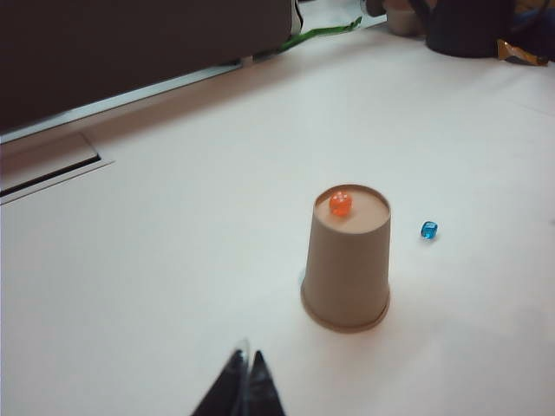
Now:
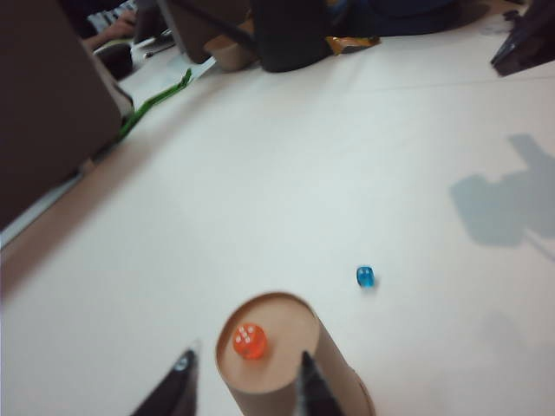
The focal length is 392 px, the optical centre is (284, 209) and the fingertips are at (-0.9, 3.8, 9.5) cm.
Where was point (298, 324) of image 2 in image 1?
[374, 211]
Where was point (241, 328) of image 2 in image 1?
[339, 192]
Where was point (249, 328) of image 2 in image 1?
[345, 194]
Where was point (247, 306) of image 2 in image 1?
[346, 187]
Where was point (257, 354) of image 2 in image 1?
[341, 213]
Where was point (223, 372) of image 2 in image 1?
[315, 212]
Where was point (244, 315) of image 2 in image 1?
[342, 190]
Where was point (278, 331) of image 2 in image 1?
[359, 209]
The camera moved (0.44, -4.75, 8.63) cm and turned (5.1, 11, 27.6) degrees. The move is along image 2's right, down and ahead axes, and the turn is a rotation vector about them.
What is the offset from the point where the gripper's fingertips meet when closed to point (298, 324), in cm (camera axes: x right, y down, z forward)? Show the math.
In image 1: (374, 211)
Lens distortion: small
Without the rotation = (374, 211) rotated by (-5.1, -11, -27.6) degrees = (299, 221)
Parallax in y = 221 − 324 = -103 px
Pixels from centre = 221 − 209 = 12 px
Depth = (focal length × move down − pixels from centre × move ahead) / parallax = (392 × (-4.75) − 12 × 8.63) / (-103) = (-1862 − 103.56) / (-103) = -1965.56 / (-103) = 19.1 cm
Right of the camera = (x − centre x) × depth / focal length = (298 − 284) × 19.1 / 392 = 0.7 cm
Down from the camera = (y − centre y) × depth / focal length = (324 − 209) × 19.1 / 392 = 5.6 cm
From the fingertips = (right, down, depth) − fingertips = (0.7, 5.6, 19.1) − (-0.9, 3.8, 9.5) = (1.6, 1.8, 9.6) cm
Between the fingers? no
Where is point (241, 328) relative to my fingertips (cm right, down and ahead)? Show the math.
In image 1: (339, 192)
Lens distortion: small
Without the rotation = (339, 192) rotated by (-5.1, -11, -27.6) degrees = (260, 220)
Parallax in y = 220 − 328 = -108 px
Pixels from centre = 220 − 209 = 11 px
Depth = (focal length × move down − pixels from centre × move ahead) / parallax = (392 × (-4.75) − 11 × 8.63) / (-108) = (-1862 − 94.93) / (-108) = -1956.93 / (-108) = 18.1 cm
Right of the camera = (x − centre x) × depth / focal length = (241 − 284) × 18.1 / 392 = -2.0 cm
Down from the camera = (y − centre y) × depth / focal length = (328 − 209) × 18.1 / 392 = 5.5 cm
From the fingertips = (right, down, depth) − fingertips = (-2.0, 5.5, 18.1) − (-0.9, 3.8, 9.5) = (-1.1, 1.7, 8.6) cm
Between the fingers? no
